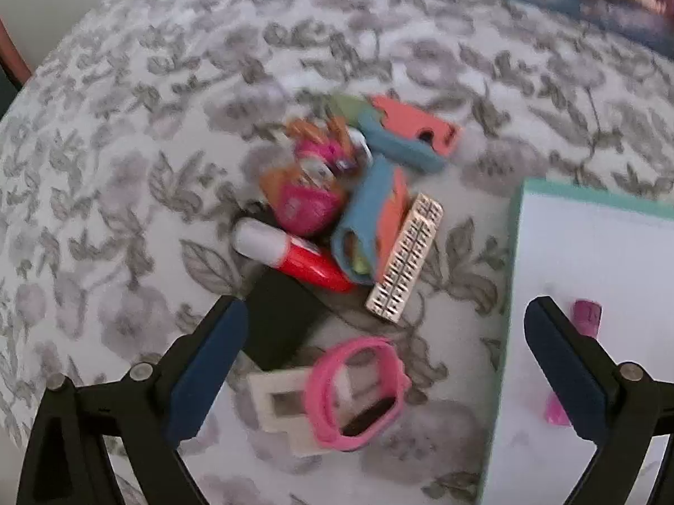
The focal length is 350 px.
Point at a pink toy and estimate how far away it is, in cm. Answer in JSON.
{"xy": [310, 194], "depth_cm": 16.9}
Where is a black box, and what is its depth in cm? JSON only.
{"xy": [284, 322], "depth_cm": 16.9}
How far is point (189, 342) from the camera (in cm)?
7.7
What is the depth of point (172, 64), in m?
0.310
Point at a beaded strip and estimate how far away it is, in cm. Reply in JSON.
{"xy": [405, 261], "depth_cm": 19.6}
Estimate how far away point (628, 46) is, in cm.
32.9
